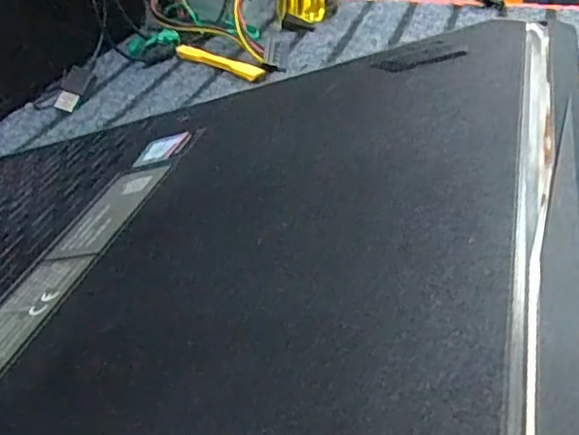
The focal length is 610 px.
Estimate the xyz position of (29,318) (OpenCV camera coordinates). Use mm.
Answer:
(-57, 22, 136)

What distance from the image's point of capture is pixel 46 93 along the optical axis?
39.6 centimetres

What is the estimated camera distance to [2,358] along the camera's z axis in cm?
12.6

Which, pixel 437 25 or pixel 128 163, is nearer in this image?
pixel 128 163

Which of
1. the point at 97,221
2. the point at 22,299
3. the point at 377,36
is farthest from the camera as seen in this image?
the point at 377,36

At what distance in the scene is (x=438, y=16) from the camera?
470 millimetres

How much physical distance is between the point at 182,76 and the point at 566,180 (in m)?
0.342

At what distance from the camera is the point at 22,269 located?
0.159 metres

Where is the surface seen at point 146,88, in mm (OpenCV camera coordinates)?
(-94, -85, 404)

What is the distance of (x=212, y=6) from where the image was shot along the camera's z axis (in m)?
0.475

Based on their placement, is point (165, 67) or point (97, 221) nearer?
point (97, 221)

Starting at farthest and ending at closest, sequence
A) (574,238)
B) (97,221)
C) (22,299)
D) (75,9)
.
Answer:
(75,9) → (97,221) → (22,299) → (574,238)

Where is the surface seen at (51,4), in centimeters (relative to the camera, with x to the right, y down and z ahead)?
(-15.5, -13.9, 40.1)

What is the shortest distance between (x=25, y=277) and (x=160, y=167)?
0.049m

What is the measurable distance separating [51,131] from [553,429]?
0.346 m

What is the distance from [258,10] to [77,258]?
0.395m

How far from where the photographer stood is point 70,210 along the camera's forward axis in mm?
181

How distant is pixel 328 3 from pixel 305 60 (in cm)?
9.6

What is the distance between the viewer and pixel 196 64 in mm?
428

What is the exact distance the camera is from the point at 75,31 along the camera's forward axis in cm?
41.3

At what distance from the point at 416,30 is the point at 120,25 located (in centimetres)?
21.5

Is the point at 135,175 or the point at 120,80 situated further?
the point at 120,80
